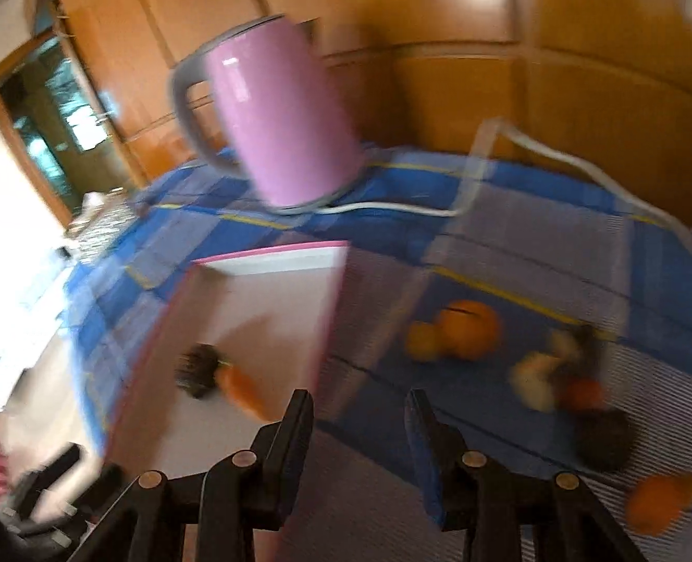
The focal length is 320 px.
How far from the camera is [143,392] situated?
0.250m

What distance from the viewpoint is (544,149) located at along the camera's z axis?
279 millimetres

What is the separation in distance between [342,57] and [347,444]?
19.55 inches

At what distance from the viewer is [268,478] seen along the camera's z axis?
0.068 meters

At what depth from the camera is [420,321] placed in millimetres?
236

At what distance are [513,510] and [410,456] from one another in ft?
0.436

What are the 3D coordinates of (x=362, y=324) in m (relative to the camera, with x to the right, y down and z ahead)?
(0.013, 0.033, 0.246)

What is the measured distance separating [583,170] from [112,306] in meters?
0.681

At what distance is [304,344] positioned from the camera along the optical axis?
24.5 centimetres

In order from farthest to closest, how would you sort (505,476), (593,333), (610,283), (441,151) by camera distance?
(441,151)
(610,283)
(593,333)
(505,476)

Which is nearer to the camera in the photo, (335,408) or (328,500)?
(328,500)

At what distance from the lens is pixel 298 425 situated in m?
0.092

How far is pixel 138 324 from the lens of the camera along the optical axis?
345 mm

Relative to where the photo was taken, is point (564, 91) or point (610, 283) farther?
point (564, 91)

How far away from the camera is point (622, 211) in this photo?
0.242m

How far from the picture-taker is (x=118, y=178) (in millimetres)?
3357

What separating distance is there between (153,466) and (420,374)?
23.1cm

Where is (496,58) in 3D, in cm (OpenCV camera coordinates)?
(17.3, -27.4, 28.4)

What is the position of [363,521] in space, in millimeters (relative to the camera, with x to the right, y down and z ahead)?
(9, 139, 147)

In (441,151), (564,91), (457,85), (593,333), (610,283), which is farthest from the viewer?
(441,151)

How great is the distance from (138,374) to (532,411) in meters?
0.329

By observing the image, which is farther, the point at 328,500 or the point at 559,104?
the point at 559,104

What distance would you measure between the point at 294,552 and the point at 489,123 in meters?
0.479
